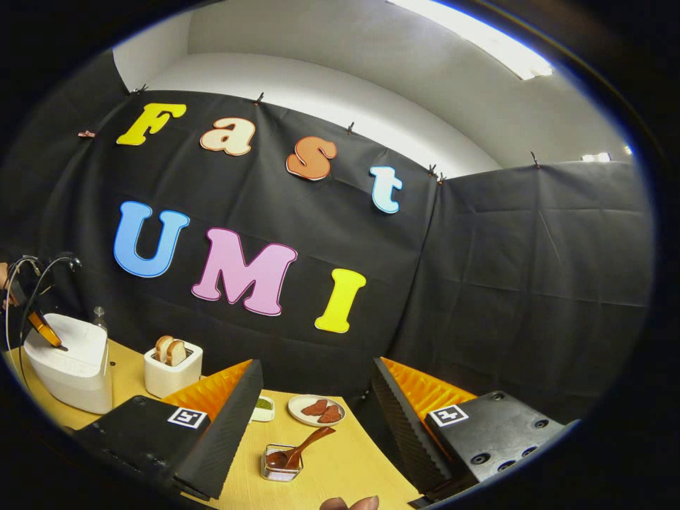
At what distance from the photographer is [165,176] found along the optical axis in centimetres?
66.8

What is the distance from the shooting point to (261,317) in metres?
0.817

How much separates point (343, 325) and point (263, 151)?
94.2 centimetres

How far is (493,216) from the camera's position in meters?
0.900

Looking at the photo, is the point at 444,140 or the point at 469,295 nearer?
the point at 469,295

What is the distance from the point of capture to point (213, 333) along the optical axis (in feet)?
2.420

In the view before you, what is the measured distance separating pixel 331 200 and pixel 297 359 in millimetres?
793

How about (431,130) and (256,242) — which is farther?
(431,130)

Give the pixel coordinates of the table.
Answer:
(351, 467)

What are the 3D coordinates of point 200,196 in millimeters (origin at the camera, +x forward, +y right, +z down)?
(751, -546, -271)

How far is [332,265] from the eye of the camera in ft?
3.107

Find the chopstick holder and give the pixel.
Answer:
[281, 474]

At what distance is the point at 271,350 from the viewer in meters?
0.817

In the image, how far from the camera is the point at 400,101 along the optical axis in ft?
5.078

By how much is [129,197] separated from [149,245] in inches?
10.58

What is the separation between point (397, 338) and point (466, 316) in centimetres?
36.6

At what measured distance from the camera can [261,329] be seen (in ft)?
2.667

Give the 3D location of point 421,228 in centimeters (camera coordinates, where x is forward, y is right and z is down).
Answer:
(117.5, 44.5, -16.4)

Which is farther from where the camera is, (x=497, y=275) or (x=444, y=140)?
(x=444, y=140)
